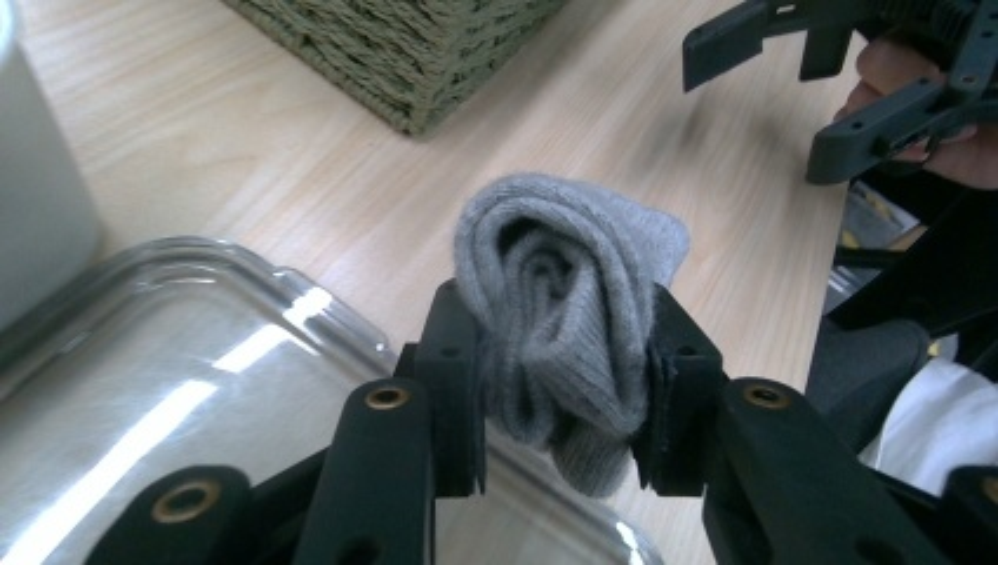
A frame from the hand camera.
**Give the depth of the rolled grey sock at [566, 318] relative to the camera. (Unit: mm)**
82 mm

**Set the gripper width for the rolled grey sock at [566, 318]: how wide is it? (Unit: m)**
0.03 m

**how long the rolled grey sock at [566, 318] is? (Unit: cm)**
5 cm

